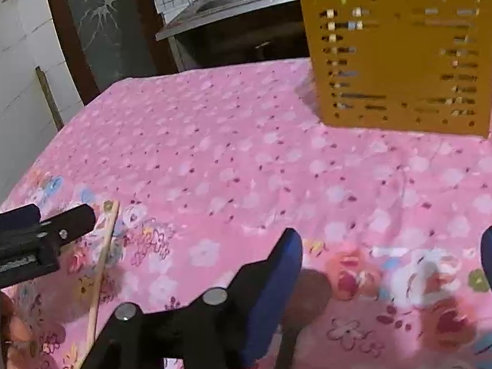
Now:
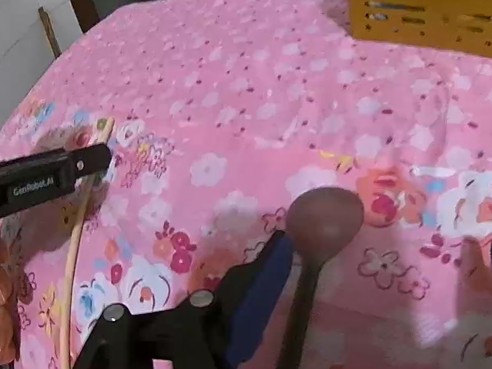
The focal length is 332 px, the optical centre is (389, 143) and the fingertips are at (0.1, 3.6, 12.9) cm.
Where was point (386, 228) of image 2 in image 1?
[349, 301]
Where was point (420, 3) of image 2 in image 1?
[381, 92]
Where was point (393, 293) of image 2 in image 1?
[356, 353]
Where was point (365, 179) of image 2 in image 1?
[333, 261]
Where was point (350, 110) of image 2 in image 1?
[320, 198]
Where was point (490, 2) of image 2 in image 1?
[442, 86]
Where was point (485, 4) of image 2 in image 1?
[438, 88]
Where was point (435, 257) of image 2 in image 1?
[389, 323]
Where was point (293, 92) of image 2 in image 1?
[273, 183]
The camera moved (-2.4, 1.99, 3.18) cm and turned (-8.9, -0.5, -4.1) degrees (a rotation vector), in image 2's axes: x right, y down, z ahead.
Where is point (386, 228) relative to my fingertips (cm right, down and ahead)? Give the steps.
Match in image 1: (349, 301)
Lens distortion: too large to triangulate
Estimated depth ~ 14.4 cm
Right of the camera = (x - centre x) * depth / focal length = (386 - 389) * 14.4 / 332 = -0.1 cm
Down from the camera = (y - centre y) * depth / focal length = (228 - 143) * 14.4 / 332 = 3.7 cm
Offset = (right, down, depth) - fingertips = (-0.1, 3.7, 14.4) - (0.1, 3.6, 12.9) = (-0.2, 0.1, 1.5) cm
Would closing now pinch that exact spot? maybe
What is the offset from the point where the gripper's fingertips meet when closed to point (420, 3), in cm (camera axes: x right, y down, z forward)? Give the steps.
Match in image 1: (381, 92)
Lens distortion: too large to triangulate
Estimated depth ~ 23.0 cm
Right of the camera ~ 2.3 cm
Down from the camera ~ -10.4 cm
Offset = (right, down, depth) - fingertips = (2.3, -10.4, 23.0) - (0.1, 3.6, 12.9) = (2.2, -14.0, 10.1) cm
Would closing now pinch that exact spot? no
